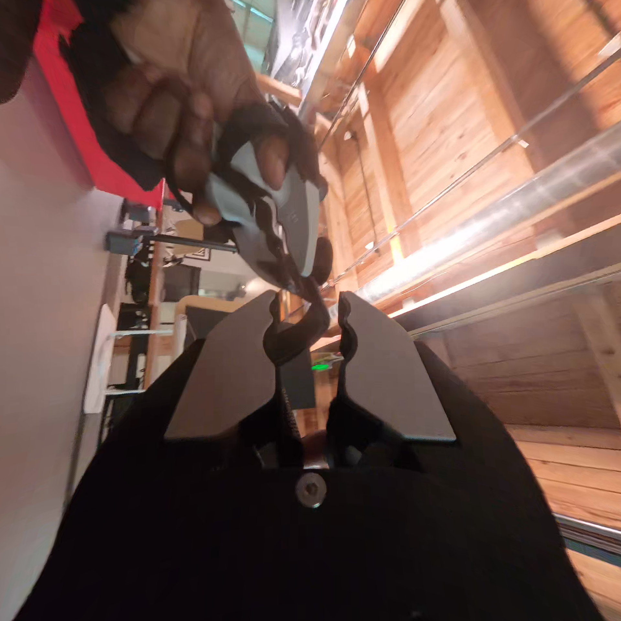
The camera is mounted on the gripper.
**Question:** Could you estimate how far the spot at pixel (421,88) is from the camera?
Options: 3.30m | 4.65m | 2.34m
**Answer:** 3.30m

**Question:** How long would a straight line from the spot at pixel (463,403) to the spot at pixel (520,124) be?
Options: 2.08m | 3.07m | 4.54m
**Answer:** 3.07m

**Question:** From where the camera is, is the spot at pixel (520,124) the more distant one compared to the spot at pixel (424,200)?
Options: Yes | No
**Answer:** No

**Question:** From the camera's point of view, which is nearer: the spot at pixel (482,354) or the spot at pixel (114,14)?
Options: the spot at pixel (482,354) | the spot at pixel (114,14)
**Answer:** the spot at pixel (114,14)

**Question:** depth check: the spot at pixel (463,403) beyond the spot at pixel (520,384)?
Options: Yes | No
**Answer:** No

